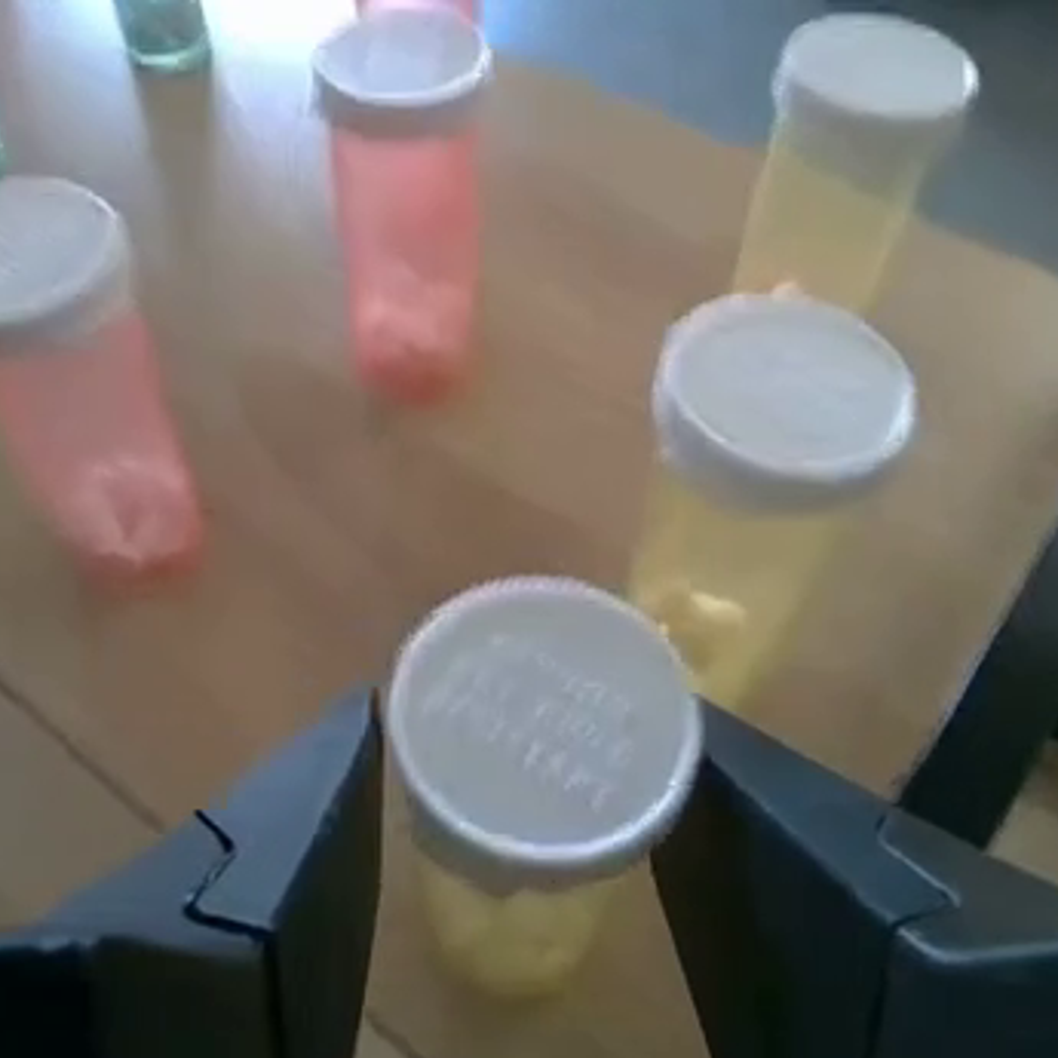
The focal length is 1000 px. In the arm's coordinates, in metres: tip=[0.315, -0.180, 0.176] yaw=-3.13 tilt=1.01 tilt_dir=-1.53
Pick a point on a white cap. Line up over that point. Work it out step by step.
White cap: pixel (541, 716)
Spot straight below the gripper: (528, 721)
Gap right in the picture ≈ 0.000 m
Gap up in the picture ≈ -0.012 m
Picture right, in the arm's axes = (cos(yaw), sin(yaw)) = (cos(-3.13), sin(-3.13)) = (-1.000, -0.012)
Picture up, in the arm's axes = (-sin(yaw), cos(yaw)) = (0.012, -1.000)
Move = gap right * picture right + gap up * picture up = 0.000 * (-1.000, -0.012) + (-0.012) * (0.012, -1.000) = (0.000, 0.012) m
Target = tip + move = (0.315, -0.180) + (0.000, 0.012) = (0.315, -0.168) m
Distance to move = sqrt(0.000^2 + 0.012^2) = 0.012 m
Lined up to begin with (within 0.02 m)? 0.012 < 0.02, so yes
